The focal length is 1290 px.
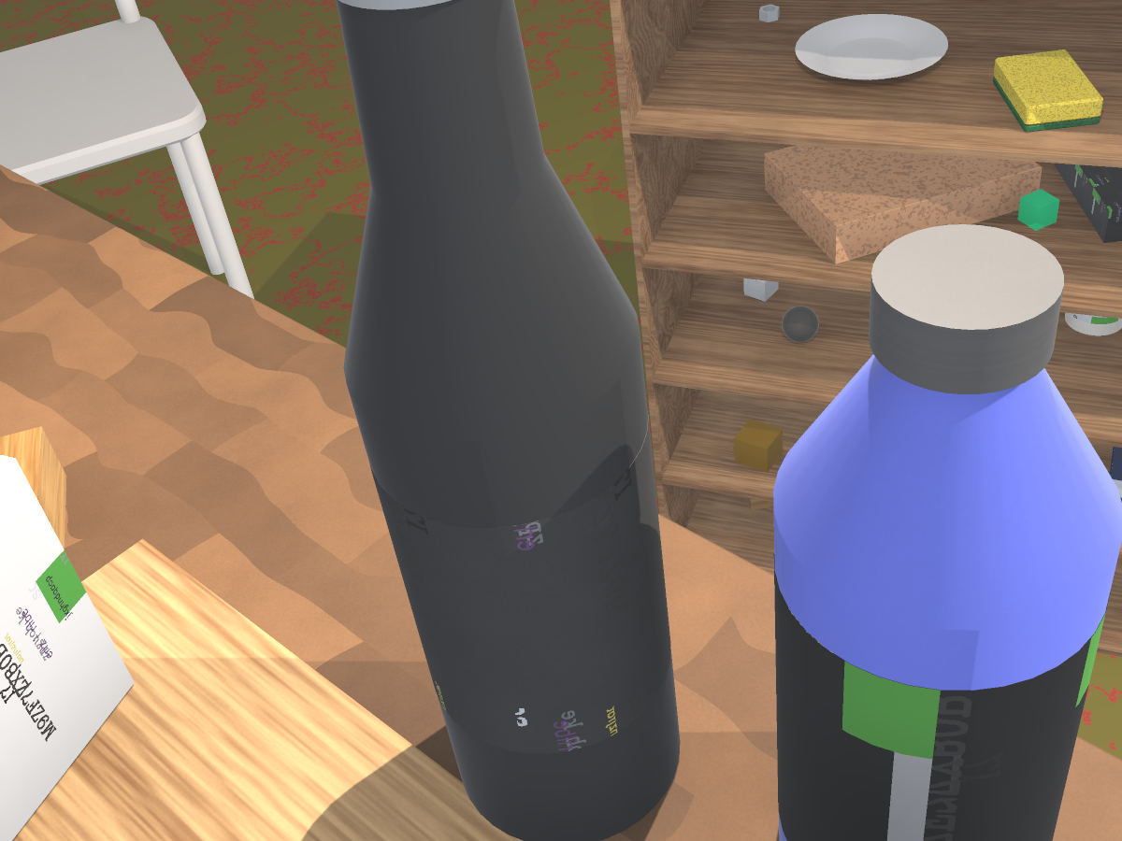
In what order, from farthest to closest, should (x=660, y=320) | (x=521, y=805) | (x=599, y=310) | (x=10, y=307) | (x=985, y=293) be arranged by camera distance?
(x=660, y=320) > (x=10, y=307) > (x=521, y=805) > (x=599, y=310) > (x=985, y=293)

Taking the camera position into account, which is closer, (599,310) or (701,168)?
(599,310)

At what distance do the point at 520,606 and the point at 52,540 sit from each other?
5.79 inches

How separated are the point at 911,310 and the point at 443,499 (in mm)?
96

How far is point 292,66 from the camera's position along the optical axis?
2.877 meters

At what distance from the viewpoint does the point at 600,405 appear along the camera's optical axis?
243 mm

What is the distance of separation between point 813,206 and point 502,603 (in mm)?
1059

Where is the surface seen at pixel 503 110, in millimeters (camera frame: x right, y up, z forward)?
(-10, 52, 215)

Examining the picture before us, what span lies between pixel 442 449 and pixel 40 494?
0.237m

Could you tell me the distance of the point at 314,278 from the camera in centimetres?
220.0

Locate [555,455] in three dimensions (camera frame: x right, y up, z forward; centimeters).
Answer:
(-0.1, -0.7, 24.3)

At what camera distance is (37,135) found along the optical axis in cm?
168.9

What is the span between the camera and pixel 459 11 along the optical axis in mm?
202

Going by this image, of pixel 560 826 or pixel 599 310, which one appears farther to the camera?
pixel 560 826

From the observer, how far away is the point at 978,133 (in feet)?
3.666

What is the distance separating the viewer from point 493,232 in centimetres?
22.4

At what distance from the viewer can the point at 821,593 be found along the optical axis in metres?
0.232

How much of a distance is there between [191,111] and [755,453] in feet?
2.830

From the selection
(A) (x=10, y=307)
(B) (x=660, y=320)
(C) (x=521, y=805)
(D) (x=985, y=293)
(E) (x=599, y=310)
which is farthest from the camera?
(B) (x=660, y=320)

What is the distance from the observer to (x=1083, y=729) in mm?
1357

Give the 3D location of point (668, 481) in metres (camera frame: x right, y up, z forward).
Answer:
(0.124, -0.071, 1.492)

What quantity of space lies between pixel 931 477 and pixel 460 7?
0.108 metres
